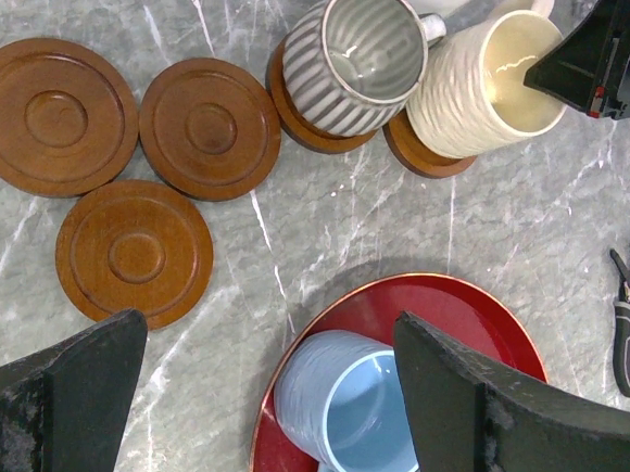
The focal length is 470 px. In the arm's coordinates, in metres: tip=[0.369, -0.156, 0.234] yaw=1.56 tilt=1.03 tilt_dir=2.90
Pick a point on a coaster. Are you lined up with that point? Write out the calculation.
Coaster: at (135, 244)
Going straight down, the gripper lands at: (177, 312)
Offset right in the picture ≈ -0.032 m
Offset up in the picture ≈ 0.048 m
Picture right, in the arm's axes = (cos(yaw), sin(yaw)) = (cos(1.56), sin(1.56)) = (0.011, 1.000)
Picture up, in the arm's axes = (-sin(yaw), cos(yaw)) = (-1.000, 0.011)
Move = offset right * picture right + offset up * picture up = -0.032 * (0.011, 1.000) + 0.048 * (-1.000, 0.011) = (-0.048, -0.031) m
New position = tip + move = (0.369, -0.156) + (-0.048, -0.031) = (0.321, -0.187) m
Length of the move = sqrt((-0.048)^2 + (-0.031)^2) = 0.057 m
Lined up (within 0.02 m)? 0.057 >= 0.02, so no
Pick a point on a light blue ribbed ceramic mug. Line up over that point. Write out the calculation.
Light blue ribbed ceramic mug: at (355, 425)
Going straight down, the gripper lands at: (177, 312)
Offset right in the picture ≈ 0.141 m
Offset up in the picture ≈ -0.088 m
Picture right, in the arm's axes = (cos(yaw), sin(yaw)) = (cos(1.56), sin(1.56)) = (0.011, 1.000)
Picture up, in the arm's axes = (-sin(yaw), cos(yaw)) = (-1.000, 0.011)
Move = offset right * picture right + offset up * picture up = 0.141 * (0.011, 1.000) + (-0.088) * (-1.000, 0.011) = (0.090, 0.140) m
New position = tip + move = (0.369, -0.156) + (0.090, 0.140) = (0.459, -0.016) m
Length of the move = sqrt(0.090^2 + 0.140^2) = 0.166 m
Lined up before the move (within 0.02 m)? 0.166 >= 0.02, so no
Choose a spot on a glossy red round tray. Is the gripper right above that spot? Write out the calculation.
Glossy red round tray: at (461, 309)
Going straight down, the gripper lands at: (177, 312)
Offset right in the picture ≈ 0.261 m
Offset up in the picture ≈ 0.005 m
Picture right, in the arm's axes = (cos(yaw), sin(yaw)) = (cos(1.56), sin(1.56)) = (0.011, 1.000)
Picture up, in the arm's axes = (-sin(yaw), cos(yaw)) = (-1.000, 0.011)
Move = offset right * picture right + offset up * picture up = 0.261 * (0.011, 1.000) + 0.005 * (-1.000, 0.011) = (-0.002, 0.261) m
New position = tip + move = (0.369, -0.156) + (-0.002, 0.261) = (0.367, 0.105) m
Length of the move = sqrt((-0.002)^2 + 0.261^2) = 0.261 m
Lined up (within 0.02 m)? 0.261 >= 0.02, so no
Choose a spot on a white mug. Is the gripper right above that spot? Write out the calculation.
White mug: at (477, 113)
Going straight down, the gripper lands at: (177, 312)
Offset right in the picture ≈ 0.194 m
Offset up in the picture ≈ 0.145 m
Picture right, in the arm's axes = (cos(yaw), sin(yaw)) = (cos(1.56), sin(1.56)) = (0.011, 1.000)
Picture up, in the arm's axes = (-sin(yaw), cos(yaw)) = (-1.000, 0.011)
Move = offset right * picture right + offset up * picture up = 0.194 * (0.011, 1.000) + 0.145 * (-1.000, 0.011) = (-0.143, 0.196) m
New position = tip + move = (0.369, -0.156) + (-0.143, 0.196) = (0.226, 0.040) m
Length of the move = sqrt((-0.143)^2 + 0.196^2) = 0.243 m
Lined up (within 0.02 m)? 0.243 >= 0.02, so no
